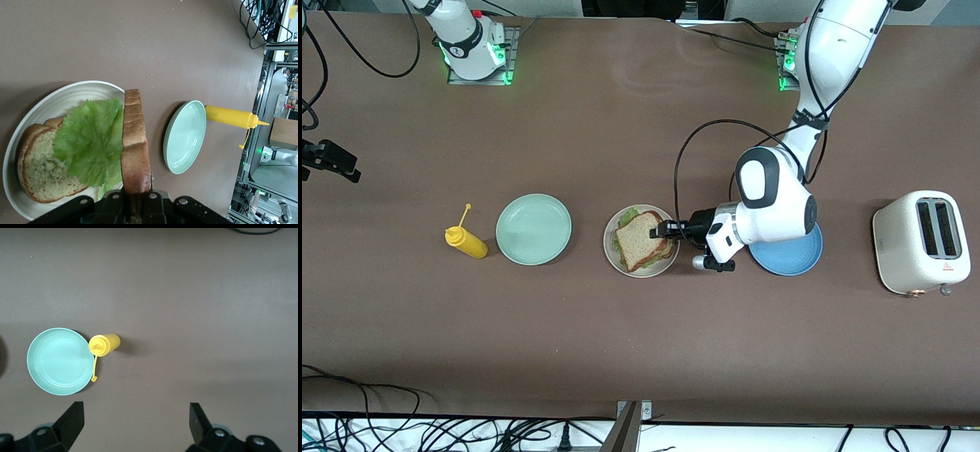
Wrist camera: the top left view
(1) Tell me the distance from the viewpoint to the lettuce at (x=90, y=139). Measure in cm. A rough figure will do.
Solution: About 24 cm.
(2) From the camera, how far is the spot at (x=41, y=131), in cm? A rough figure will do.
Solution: That's 20 cm.
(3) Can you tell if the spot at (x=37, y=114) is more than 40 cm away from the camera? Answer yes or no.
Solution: No
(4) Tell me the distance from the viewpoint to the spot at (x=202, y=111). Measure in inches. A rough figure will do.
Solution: Close to 21 in.
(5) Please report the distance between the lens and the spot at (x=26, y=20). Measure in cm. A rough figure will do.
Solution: 19 cm.
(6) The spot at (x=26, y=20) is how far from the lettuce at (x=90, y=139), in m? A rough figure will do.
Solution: That's roughly 0.15 m.
